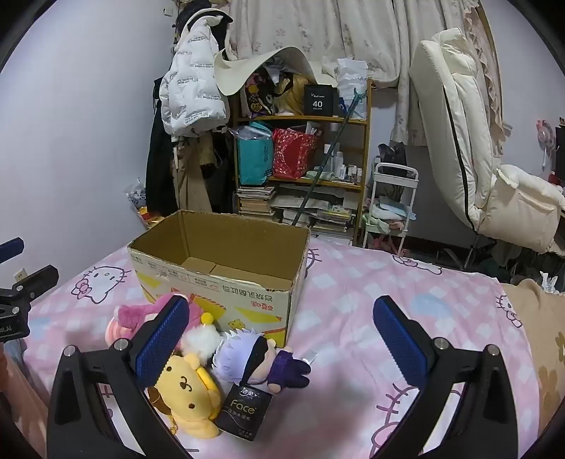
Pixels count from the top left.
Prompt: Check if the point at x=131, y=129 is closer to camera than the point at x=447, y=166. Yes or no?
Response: no

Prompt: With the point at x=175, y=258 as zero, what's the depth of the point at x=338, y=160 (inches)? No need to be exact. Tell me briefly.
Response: Just about 27in.

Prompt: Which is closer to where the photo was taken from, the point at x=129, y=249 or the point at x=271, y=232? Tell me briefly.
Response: The closer one is the point at x=129, y=249.

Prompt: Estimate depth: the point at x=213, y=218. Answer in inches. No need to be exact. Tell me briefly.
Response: Close to 14in.

